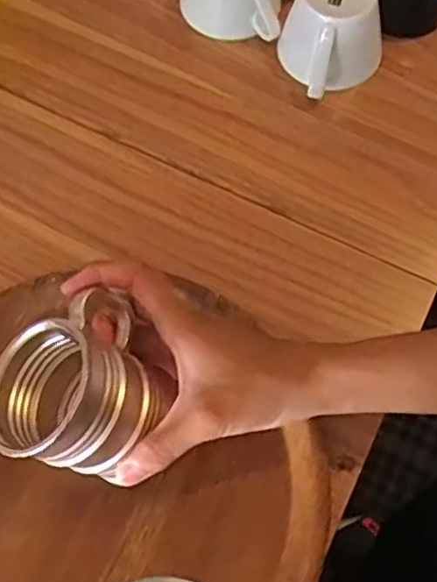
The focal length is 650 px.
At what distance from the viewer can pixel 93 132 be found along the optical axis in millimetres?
542

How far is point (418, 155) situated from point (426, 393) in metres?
0.23

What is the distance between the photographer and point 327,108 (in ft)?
1.78

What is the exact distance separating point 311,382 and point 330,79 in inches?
11.69

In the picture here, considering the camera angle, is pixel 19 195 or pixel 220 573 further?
pixel 19 195

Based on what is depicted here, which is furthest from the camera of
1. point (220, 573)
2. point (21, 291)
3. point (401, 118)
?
point (401, 118)

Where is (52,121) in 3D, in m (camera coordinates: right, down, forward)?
(-0.139, -0.142, 0.545)

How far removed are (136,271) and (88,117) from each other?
22.5 cm

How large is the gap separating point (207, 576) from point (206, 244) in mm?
230

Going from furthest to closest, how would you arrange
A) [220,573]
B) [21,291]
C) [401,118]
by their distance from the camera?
[401,118] → [21,291] → [220,573]

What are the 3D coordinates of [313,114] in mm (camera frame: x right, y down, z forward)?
(81, -149, 542)

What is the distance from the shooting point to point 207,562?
411 millimetres

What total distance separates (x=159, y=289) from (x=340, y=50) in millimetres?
280

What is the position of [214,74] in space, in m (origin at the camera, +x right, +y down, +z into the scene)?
(-0.003, -0.189, 0.562)

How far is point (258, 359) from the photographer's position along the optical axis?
1.196ft

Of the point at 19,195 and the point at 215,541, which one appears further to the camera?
the point at 19,195

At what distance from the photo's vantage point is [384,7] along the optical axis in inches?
21.50

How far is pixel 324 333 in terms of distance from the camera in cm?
47.4

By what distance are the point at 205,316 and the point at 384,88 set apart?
30.0cm

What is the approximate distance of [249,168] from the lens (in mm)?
525

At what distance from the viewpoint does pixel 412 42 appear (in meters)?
0.57

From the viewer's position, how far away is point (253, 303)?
48.5cm
